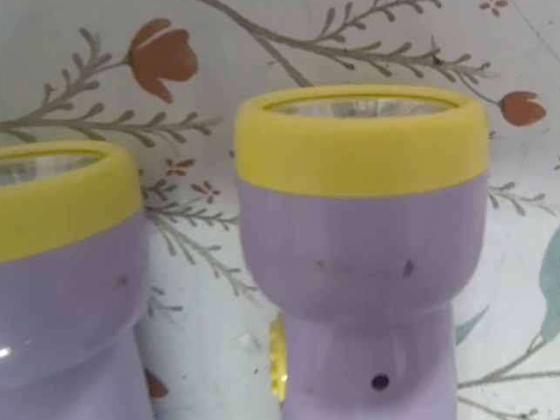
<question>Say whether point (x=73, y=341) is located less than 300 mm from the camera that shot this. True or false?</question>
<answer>True.</answer>
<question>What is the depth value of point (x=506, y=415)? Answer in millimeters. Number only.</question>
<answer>135</answer>
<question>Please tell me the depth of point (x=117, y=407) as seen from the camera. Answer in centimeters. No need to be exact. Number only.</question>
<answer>13</answer>
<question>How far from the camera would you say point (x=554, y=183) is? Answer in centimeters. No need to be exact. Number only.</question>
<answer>12</answer>
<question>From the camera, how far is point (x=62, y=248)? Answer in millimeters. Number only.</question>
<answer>113</answer>
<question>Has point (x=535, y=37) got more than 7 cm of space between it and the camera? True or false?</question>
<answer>True.</answer>
